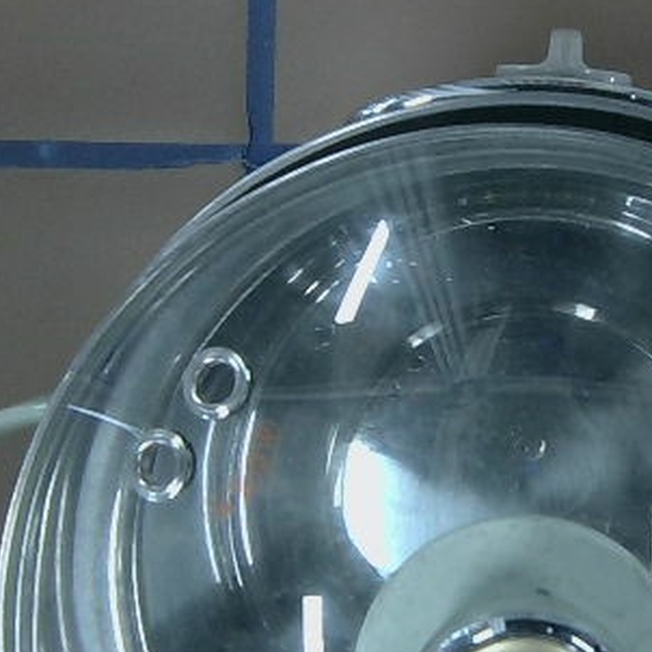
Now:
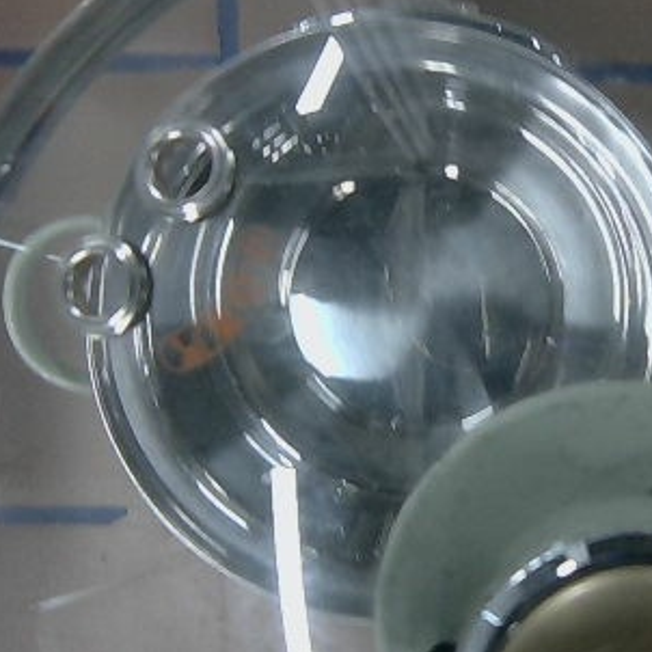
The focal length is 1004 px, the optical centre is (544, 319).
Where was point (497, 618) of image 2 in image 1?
moved
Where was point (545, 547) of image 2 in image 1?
moved
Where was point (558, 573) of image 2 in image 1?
moved
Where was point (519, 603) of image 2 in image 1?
moved
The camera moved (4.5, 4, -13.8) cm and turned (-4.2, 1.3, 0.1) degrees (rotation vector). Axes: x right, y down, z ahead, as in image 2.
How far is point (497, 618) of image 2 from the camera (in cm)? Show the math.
Same point in image 1: it moved, so can't triangulate
Depth by eye ≈ 12.3 cm
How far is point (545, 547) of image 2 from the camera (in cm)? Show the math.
Same point in image 1: it moved, so can't triangulate
Depth by eye ≈ 12.9 cm
